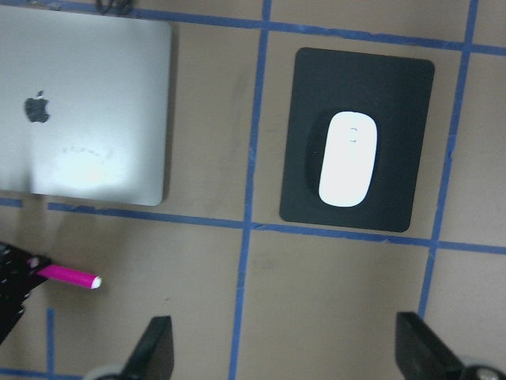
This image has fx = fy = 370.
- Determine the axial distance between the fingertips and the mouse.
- 269 mm
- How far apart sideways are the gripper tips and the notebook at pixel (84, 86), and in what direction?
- Left 212 mm
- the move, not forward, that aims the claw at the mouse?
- Right 99 mm and up 97 mm
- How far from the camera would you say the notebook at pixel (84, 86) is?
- 428 mm
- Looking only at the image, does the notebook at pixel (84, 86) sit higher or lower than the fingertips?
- Higher
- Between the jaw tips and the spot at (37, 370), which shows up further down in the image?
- The spot at (37, 370)
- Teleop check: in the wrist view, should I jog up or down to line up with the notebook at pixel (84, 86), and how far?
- Up 154 mm
